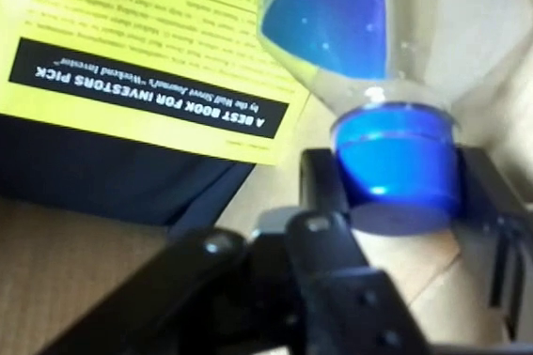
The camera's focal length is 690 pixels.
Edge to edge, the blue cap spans 0.025 m.
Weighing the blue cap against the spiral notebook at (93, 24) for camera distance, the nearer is the blue cap.
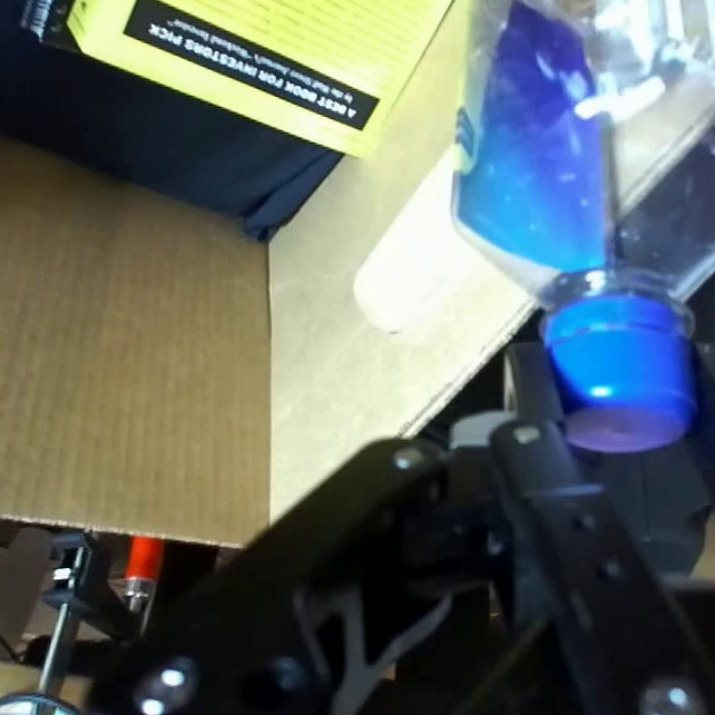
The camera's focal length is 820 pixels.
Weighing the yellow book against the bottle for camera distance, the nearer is the bottle.
